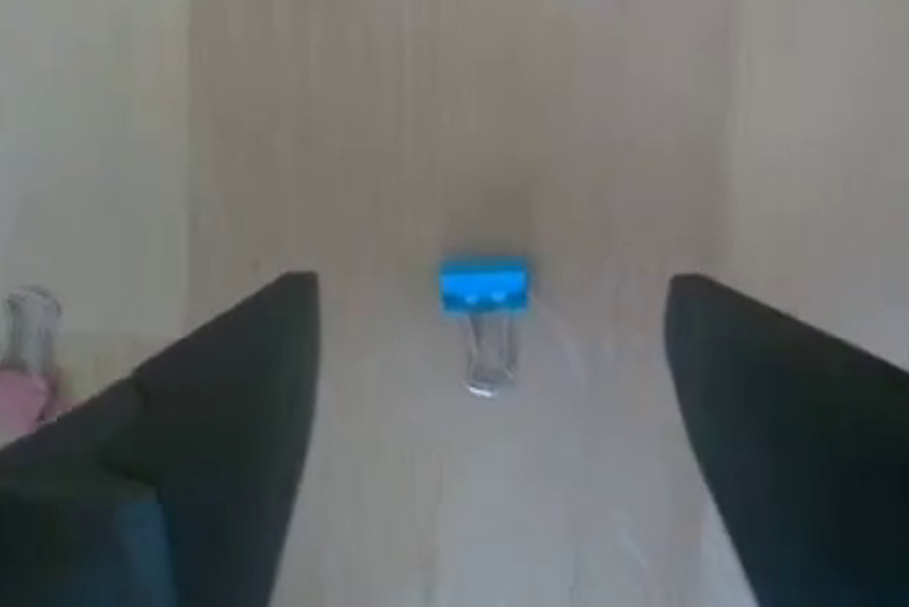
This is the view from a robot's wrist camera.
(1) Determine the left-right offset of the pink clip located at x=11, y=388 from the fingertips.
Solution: 8.5cm left
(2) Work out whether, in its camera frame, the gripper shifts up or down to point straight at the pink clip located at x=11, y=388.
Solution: Down
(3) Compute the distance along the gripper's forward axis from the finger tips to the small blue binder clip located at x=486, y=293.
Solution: 2.5cm
